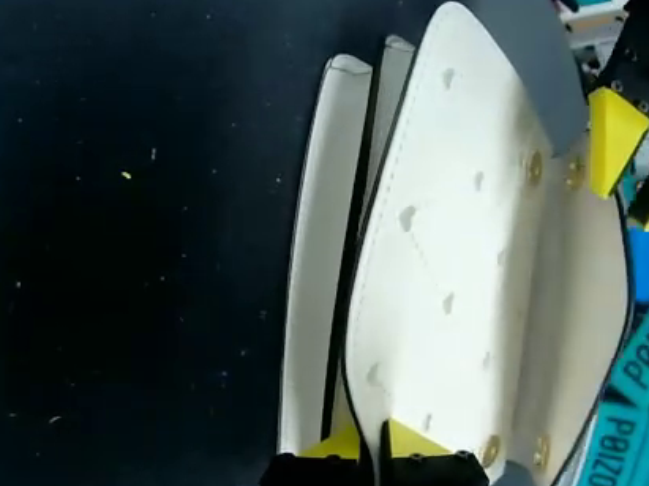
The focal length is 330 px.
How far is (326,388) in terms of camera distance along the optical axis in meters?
0.119

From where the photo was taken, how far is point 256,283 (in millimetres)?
110

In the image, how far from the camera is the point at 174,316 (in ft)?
0.307

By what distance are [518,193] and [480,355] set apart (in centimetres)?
7.6

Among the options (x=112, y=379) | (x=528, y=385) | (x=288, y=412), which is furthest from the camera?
(x=528, y=385)

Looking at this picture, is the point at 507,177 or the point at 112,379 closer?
the point at 112,379

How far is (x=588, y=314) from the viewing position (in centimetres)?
10.6

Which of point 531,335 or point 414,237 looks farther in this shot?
point 531,335

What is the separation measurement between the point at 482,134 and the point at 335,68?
67 millimetres

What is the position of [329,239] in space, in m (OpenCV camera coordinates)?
(0.002, -0.002, 0.126)

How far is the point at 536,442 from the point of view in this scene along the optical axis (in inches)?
4.54

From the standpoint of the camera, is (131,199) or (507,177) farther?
(507,177)

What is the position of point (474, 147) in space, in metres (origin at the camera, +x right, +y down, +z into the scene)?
(0.055, -0.038, 0.114)

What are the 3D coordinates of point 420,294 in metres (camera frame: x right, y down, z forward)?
(0.031, 0.017, 0.105)

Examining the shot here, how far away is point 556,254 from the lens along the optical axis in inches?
5.21

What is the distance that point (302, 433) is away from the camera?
11.3 cm

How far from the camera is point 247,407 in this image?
103mm

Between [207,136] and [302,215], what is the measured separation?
44 mm

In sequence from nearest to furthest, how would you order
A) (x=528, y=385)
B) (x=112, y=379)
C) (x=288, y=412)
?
(x=112, y=379) → (x=288, y=412) → (x=528, y=385)

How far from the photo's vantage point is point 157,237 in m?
0.093

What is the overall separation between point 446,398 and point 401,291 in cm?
5.2

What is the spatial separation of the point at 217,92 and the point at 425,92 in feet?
0.227

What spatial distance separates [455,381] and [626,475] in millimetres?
922
